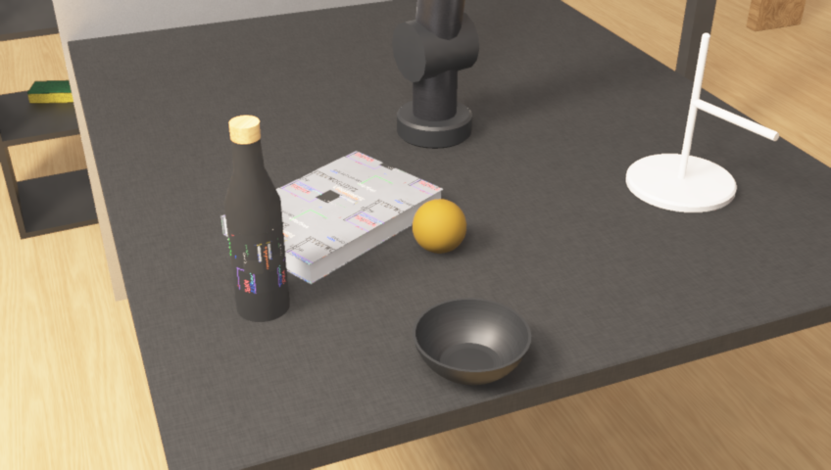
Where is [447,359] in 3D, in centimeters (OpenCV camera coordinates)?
(3.3, 13.1, 99.1)

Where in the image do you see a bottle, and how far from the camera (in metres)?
[255, 229], 0.986 metres

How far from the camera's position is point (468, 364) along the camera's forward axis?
985mm

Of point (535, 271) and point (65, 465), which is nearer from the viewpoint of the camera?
point (535, 271)

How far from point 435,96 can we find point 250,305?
49.1 centimetres

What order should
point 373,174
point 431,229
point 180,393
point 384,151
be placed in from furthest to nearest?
point 384,151 > point 373,174 > point 431,229 > point 180,393

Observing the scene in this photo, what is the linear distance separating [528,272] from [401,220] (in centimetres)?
18.1

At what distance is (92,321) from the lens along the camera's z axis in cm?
203.2

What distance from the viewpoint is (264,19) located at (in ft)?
6.160

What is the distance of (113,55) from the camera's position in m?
1.714

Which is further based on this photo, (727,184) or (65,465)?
(65,465)

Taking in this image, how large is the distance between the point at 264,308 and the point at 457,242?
0.250 m

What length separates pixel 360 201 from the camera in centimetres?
122.0

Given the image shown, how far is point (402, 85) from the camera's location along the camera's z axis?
1.603 m

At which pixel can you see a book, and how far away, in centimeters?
[346,212], 119.5 centimeters

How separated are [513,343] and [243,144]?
1.134 ft

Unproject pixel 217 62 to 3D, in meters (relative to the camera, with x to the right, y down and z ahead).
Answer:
(-0.355, -0.309, 1.688)

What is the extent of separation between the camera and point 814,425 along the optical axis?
177.1 cm

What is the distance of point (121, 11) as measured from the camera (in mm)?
1781
